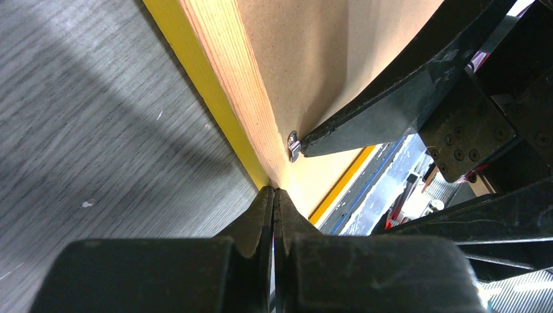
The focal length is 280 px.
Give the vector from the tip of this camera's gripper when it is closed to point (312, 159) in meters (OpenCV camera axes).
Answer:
(0.027, -0.017, 0.042)

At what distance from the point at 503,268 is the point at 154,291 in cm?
15.8

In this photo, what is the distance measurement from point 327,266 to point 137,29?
77mm

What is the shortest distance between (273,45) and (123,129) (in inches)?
2.45

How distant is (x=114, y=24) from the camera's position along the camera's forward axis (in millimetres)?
70

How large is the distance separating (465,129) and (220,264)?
0.152m

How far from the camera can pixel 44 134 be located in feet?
0.232

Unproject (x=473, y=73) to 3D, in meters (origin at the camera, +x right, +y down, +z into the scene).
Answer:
(0.097, -0.042, 0.136)

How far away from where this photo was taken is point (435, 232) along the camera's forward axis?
0.107m

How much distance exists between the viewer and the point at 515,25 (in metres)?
0.119

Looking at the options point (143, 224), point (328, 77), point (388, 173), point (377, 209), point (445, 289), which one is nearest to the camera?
point (445, 289)

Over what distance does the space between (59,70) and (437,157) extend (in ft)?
0.578

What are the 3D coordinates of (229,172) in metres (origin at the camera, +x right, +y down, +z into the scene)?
(-0.023, 0.007, 0.142)

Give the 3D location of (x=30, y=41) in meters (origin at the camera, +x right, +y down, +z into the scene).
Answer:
(-0.053, -0.025, 0.060)

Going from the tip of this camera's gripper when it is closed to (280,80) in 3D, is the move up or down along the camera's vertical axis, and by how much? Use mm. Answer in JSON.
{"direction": "up", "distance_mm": 52}

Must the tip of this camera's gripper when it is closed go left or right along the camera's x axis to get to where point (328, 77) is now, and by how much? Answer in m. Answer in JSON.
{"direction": "right", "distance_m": 0.031}

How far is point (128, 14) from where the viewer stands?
7.1cm

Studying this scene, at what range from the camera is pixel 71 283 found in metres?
0.030

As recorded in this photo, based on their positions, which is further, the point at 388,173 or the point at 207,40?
the point at 388,173

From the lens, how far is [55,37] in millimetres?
63

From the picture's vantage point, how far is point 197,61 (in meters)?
0.084

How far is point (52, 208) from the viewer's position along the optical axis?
0.269ft

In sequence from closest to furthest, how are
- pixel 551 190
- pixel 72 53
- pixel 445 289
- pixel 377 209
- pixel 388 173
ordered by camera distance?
pixel 445 289 → pixel 72 53 → pixel 551 190 → pixel 388 173 → pixel 377 209

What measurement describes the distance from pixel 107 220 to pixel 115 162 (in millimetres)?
24

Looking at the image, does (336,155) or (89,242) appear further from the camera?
(336,155)

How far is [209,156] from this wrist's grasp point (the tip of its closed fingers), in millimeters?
42

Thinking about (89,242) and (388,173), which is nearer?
(89,242)
